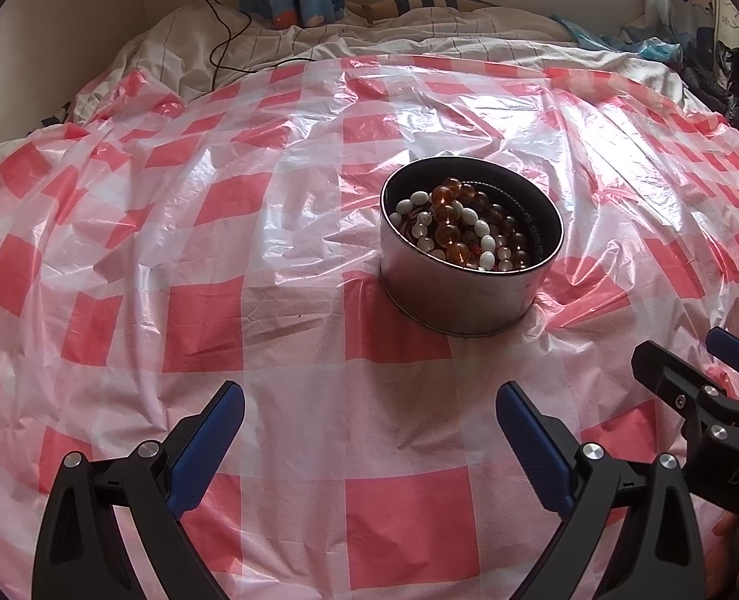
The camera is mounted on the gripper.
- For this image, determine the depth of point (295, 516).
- 11.2 cm.
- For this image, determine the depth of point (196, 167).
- 23.4 cm.
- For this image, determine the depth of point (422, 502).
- 11.5 cm.
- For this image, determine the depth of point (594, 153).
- 24.6 cm.
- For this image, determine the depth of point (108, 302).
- 17.5 cm.
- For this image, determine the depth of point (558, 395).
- 12.6 cm.
